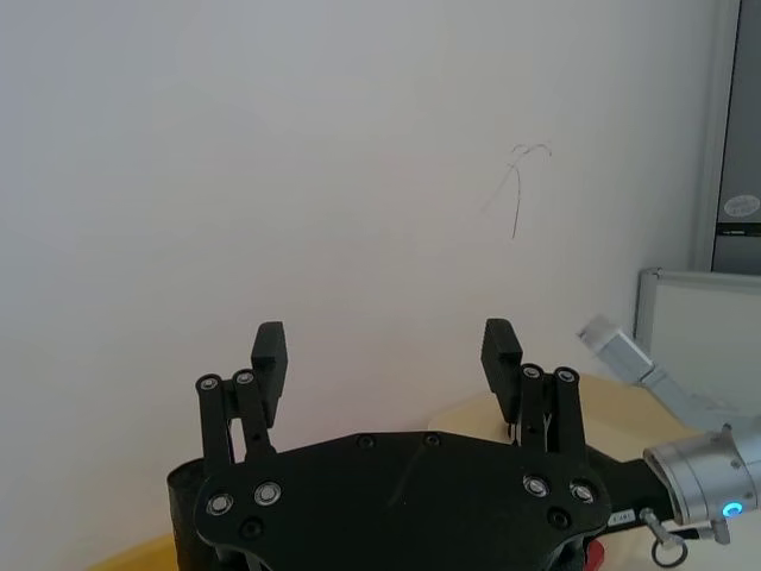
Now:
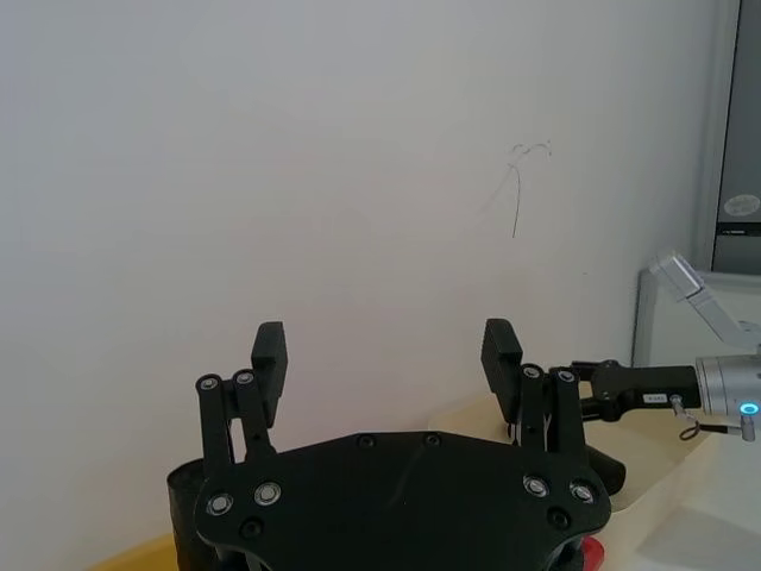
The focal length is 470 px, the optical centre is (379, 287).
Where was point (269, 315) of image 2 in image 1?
[267, 316]
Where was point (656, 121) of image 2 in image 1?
[656, 122]
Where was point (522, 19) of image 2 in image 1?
[522, 19]
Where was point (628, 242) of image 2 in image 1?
[627, 242]
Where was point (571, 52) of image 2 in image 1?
[571, 53]
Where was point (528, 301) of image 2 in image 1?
[527, 301]
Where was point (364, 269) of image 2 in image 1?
[363, 269]
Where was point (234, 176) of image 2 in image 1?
[233, 176]
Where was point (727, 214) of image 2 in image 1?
[726, 215]
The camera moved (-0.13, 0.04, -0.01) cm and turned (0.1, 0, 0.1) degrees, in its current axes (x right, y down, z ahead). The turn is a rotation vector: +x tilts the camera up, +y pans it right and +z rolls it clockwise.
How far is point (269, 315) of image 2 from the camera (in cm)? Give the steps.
Match in image 1: (267, 316)
Lens distortion: small
Corrected for the turn = (267, 316) rotated by (-0.1, 0, -0.1) degrees = (267, 317)
Parallax in x = 267 - 269 = -2 px, too small to triangulate
Depth ~ 48.0 cm
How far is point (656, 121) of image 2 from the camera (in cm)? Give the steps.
Match in image 1: (656, 122)
Lens distortion: small
Corrected for the turn = (656, 122) rotated by (-0.1, 0, -0.1) degrees = (656, 122)
Parallax in y = 122 - 121 = 1 px, too small to triangulate
Depth ~ 95.9 cm
